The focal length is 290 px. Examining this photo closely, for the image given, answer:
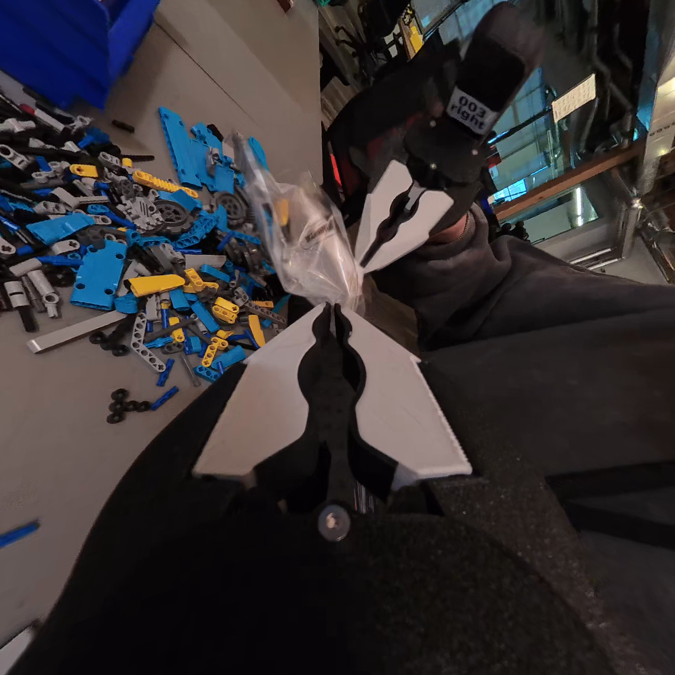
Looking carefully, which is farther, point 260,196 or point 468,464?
point 260,196

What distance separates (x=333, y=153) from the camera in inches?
51.98

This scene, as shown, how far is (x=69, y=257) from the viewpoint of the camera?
0.687 feet

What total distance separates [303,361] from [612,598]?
11.40 inches

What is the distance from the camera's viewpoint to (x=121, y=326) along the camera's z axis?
21.9cm

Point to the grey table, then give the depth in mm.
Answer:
(65, 456), 182 mm

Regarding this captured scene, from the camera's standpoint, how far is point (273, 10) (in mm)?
631

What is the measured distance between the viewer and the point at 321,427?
1.113 feet

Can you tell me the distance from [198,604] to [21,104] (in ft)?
1.132

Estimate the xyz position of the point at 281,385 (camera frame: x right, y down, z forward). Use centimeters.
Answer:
(-1.6, 1.4, 8.6)

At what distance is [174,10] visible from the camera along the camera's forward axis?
1.233ft

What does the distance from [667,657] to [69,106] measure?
576mm

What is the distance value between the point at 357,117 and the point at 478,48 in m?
1.193

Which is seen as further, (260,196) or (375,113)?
(375,113)

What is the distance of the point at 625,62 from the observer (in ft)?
12.718

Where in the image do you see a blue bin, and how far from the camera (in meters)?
[65, 34], 0.189 meters

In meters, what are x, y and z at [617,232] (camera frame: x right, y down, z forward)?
(4.560, -1.702, 4.715)

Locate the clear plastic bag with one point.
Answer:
(306, 241)

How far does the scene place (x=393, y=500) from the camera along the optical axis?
59 mm

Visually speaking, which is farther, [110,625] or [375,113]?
[375,113]

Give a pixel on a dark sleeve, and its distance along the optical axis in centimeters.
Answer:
(517, 305), 40.6 centimeters
